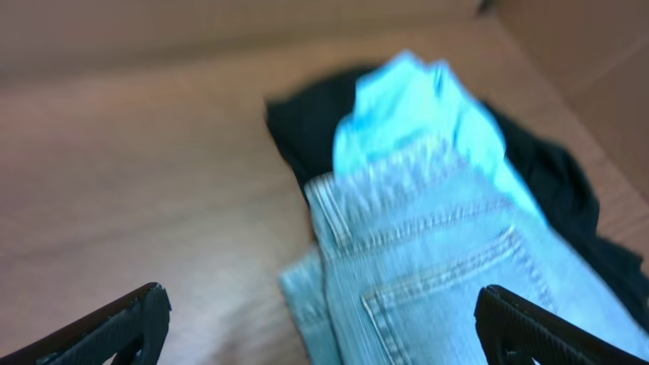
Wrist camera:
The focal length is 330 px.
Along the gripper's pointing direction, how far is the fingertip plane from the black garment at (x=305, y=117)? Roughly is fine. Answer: Close to 23 centimeters.
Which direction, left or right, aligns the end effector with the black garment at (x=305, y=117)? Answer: Left, as far as I can tell.
